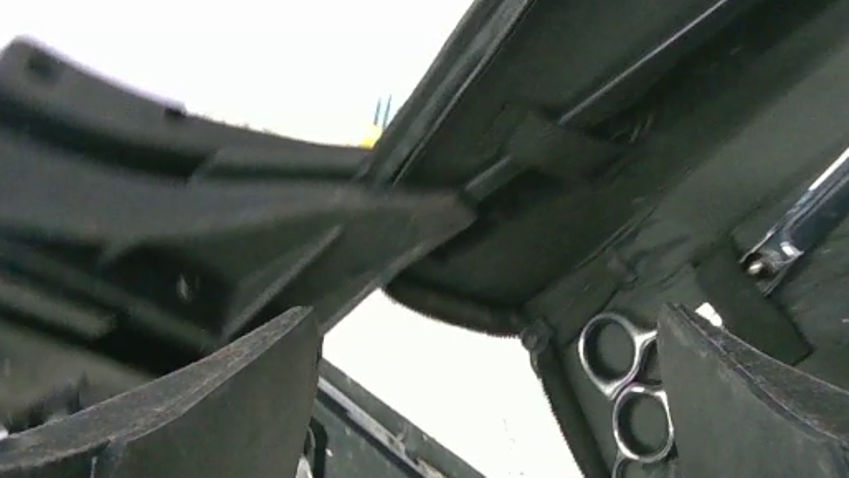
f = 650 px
To bring the tool in line with the silver scissors located at column 625, row 389, nudge it right.
Along the gripper's pointing direction, the silver scissors located at column 625, row 389 lies ahead of the fingertips by 2 cm.
